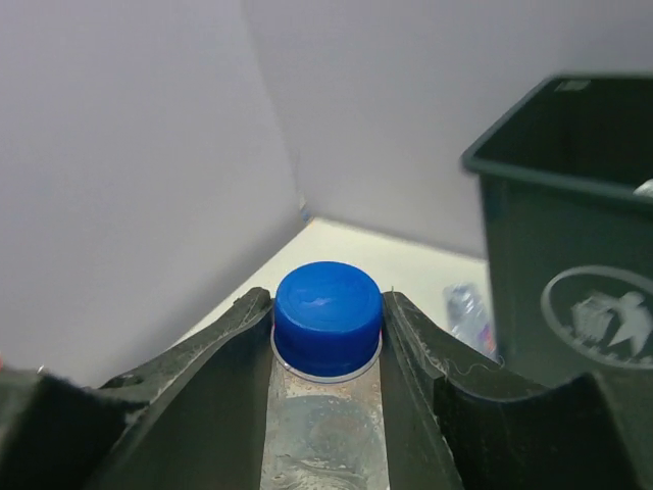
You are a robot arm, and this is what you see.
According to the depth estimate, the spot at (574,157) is 23.2 inches from the camera.
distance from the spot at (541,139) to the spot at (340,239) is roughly 19.9 inches
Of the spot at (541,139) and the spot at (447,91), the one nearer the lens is the spot at (541,139).
